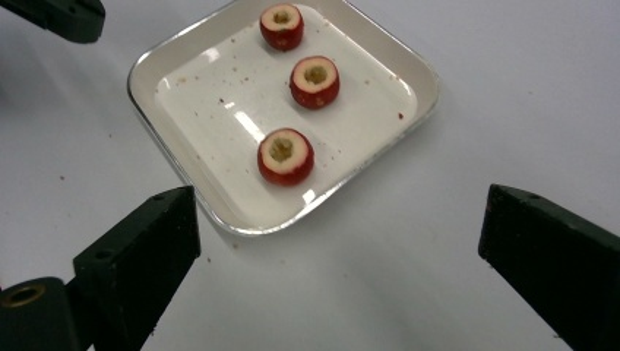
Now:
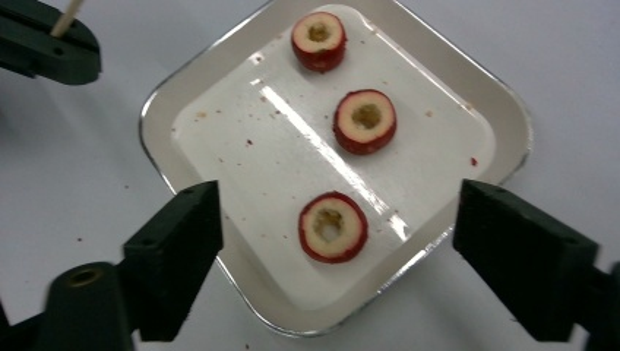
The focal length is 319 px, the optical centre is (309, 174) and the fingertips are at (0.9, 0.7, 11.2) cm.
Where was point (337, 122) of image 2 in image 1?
[292, 78]
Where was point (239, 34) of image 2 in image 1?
[217, 18]
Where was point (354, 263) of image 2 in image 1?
[300, 188]
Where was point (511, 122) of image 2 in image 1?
[426, 84]
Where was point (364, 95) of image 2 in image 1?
[315, 60]
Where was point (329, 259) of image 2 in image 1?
[281, 177]
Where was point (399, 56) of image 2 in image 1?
[346, 41]
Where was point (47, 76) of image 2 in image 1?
[56, 32]
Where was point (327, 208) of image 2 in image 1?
[281, 137]
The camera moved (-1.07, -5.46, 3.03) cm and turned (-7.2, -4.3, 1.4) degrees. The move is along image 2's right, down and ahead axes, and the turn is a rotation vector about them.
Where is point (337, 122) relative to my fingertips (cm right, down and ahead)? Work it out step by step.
Match in image 1: (292, 78)
Lens distortion: small
With the camera's turn undone = (292, 78) rotated by (7.2, 4.3, -1.4) degrees = (313, 33)
Shift in y = 33 - 122 = -89 px
Pixels from centre = 33 - 174 = -141 px
Depth = (focal length · move down - pixels from centre · move ahead) / shift = (319 · (-5.46) - (-141) · 3.03) / (-89) = (-1741.74 - (-427.23)) / (-89) = -1314.51 / (-89) = 14.8 cm
Right of the camera = (x - centre x) · depth / focal length = (337 - 309) · 14.8 / 319 = 1.3 cm
Down from the camera = (y - centre y) · depth / focal length = (122 - 174) · 14.8 / 319 = -2.4 cm
From the fingertips = (right, down, depth) - fingertips = (1.3, -2.4, 14.8) - (0.9, 0.7, 11.2) = (0.4, -3.1, 3.6) cm
Between the fingers? no
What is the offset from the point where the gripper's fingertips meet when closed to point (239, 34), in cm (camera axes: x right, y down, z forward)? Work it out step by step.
Match in image 1: (217, 18)
Lens distortion: small
With the camera's turn undone = (217, 18) rotated by (7.2, 4.3, -1.4) degrees = (232, -29)
Shift in y = -29 - 34 = -63 px
Pixels from centre = -29 - 174 = -203 px
Depth = (focal length · move down - pixels from centre · move ahead) / shift = (319 · (-5.46) - (-203) · 3.03) / (-63) = (-1741.74 - (-615.09)) / (-63) = -1126.65 / (-63) = 17.9 cm
Right of the camera = (x - centre x) · depth / focal length = (239 - 309) · 17.9 / 319 = -3.9 cm
Down from the camera = (y - centre y) · depth / focal length = (34 - 174) · 17.9 / 319 = -7.9 cm
From the fingertips = (right, down, depth) - fingertips = (-3.9, -7.9, 17.9) - (0.9, 0.7, 11.2) = (-4.8, -8.6, 6.7) cm
Between the fingers? no
